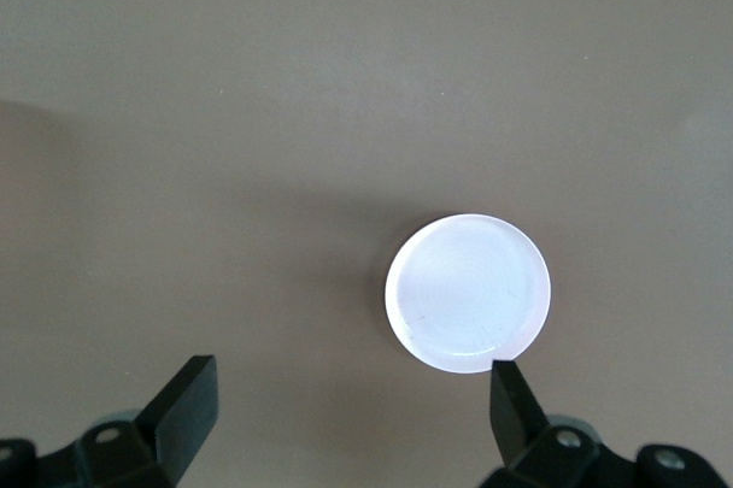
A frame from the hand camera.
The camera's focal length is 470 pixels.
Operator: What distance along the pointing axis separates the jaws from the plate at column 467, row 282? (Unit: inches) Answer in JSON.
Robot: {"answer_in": 14.1}
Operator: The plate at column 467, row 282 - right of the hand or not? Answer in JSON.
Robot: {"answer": true}
